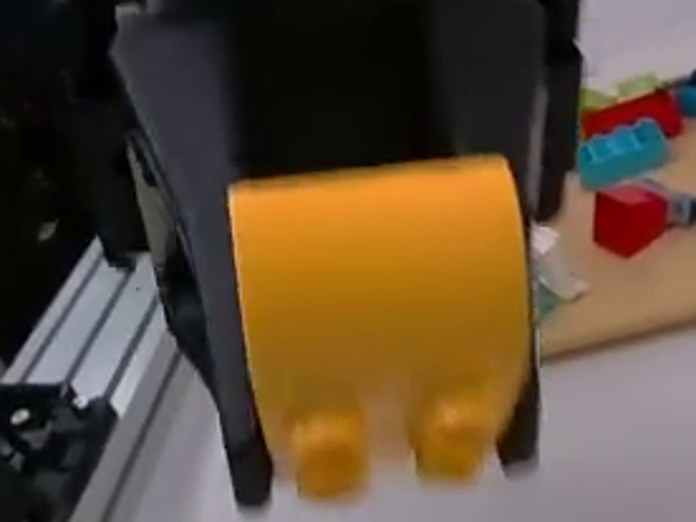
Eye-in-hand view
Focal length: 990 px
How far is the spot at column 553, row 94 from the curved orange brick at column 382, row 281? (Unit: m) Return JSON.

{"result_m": 0.106}

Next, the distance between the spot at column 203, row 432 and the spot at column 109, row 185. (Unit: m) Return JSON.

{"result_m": 0.411}

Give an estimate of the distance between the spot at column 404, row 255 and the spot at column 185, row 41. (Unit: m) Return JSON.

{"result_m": 0.069}

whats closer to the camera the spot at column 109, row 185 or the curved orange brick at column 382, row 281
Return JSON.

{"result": "curved orange brick at column 382, row 281"}

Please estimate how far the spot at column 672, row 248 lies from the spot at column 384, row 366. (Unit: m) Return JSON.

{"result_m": 0.464}

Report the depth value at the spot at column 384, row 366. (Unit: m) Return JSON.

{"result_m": 0.116}

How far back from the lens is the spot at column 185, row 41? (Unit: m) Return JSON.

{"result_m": 0.162}

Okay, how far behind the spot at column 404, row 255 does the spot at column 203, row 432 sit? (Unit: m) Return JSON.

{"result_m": 0.481}

